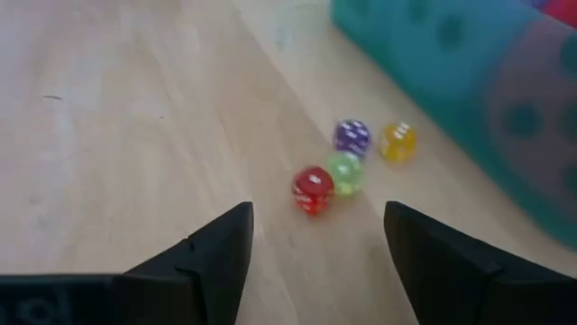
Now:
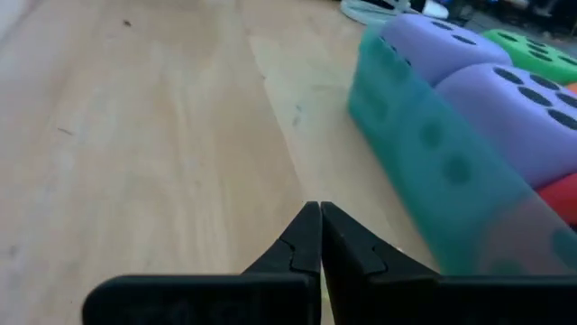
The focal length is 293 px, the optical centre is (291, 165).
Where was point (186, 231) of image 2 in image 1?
[190, 156]
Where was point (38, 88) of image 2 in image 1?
[17, 68]
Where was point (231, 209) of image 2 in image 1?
[230, 130]
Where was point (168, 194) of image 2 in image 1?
[165, 130]
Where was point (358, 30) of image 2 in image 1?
out of view
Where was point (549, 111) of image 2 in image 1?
out of view
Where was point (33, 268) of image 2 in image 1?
[56, 211]
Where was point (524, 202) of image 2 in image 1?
[526, 32]
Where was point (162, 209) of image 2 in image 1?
[163, 143]
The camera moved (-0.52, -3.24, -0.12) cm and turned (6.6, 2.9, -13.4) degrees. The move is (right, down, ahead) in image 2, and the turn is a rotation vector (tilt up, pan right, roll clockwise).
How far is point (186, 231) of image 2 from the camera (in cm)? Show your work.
Same point in image 1: (190, 156)
Lens distortion: small
Without the rotation = (190, 156) rotated by (-6.6, -2.9, 13.4) degrees = (174, 164)
Disparity in y = 164 − 231 = -67 px
Pixels from centre = 164 − 165 = -1 px
Depth = (focal length × move down − pixels from centre × move ahead) / disparity = (293 × (-3.24) − (-1) × (-0.12)) / (-67) = (-949.32 − 0.12) / (-67) = -949.44 / (-67) = 14.2 cm
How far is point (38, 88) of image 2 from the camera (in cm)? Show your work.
Same point in image 1: (17, 68)
Lens distortion: small
Without the rotation = (17, 68) rotated by (-6.6, -2.9, 13.4) degrees = (28, 38)
Disparity in y = 38 − 88 = -50 px
Pixels from centre = 38 − 165 = -127 px
Depth = (focal length × move down − pixels from centre × move ahead) / disparity = (293 × (-3.24) − (-127) × (-0.12)) / (-50) = (-949.32 − 15.24) / (-50) = -964.56 / (-50) = 19.3 cm
